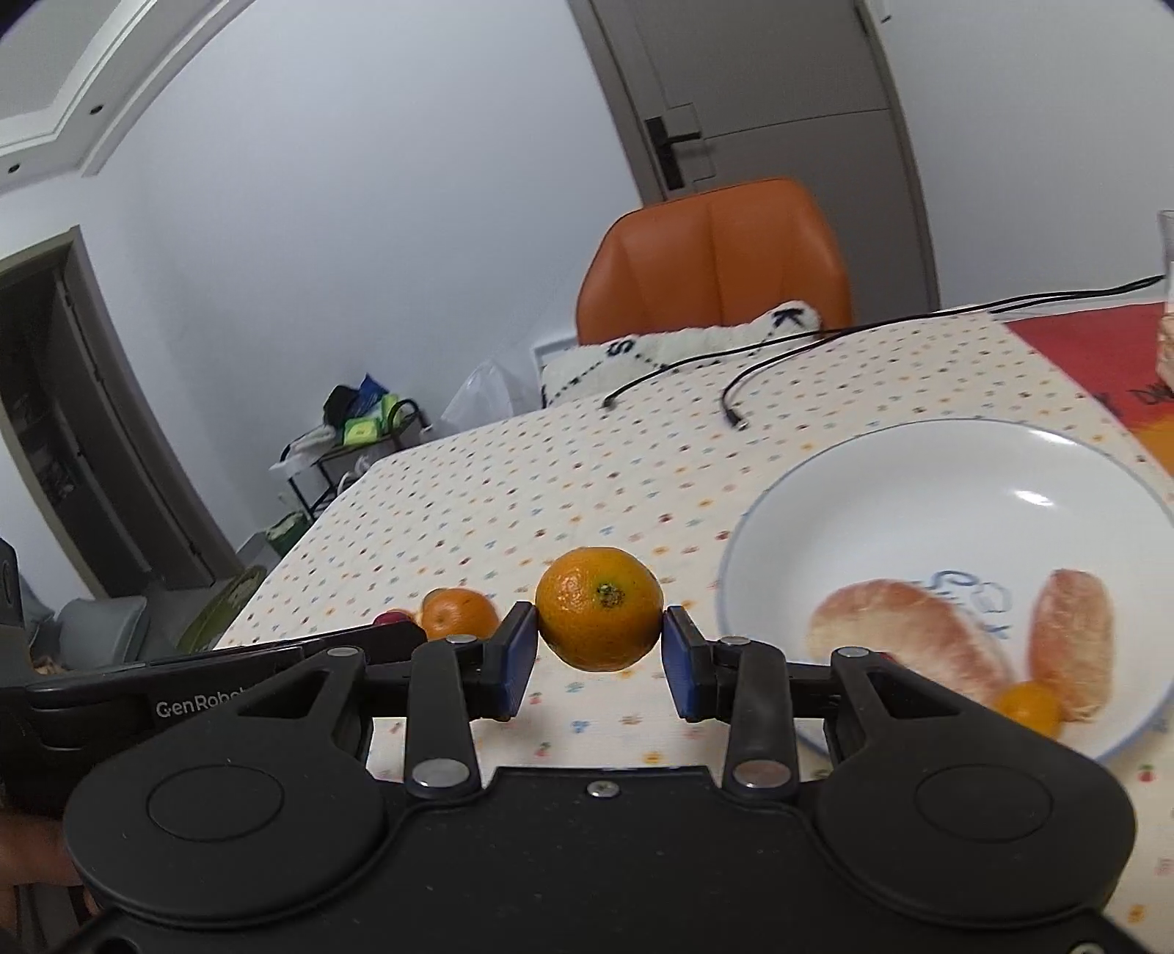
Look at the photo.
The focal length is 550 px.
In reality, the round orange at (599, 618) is 3 cm wide.
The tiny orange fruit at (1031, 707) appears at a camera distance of 12 cm.
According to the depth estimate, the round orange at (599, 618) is 12 cm from the camera.
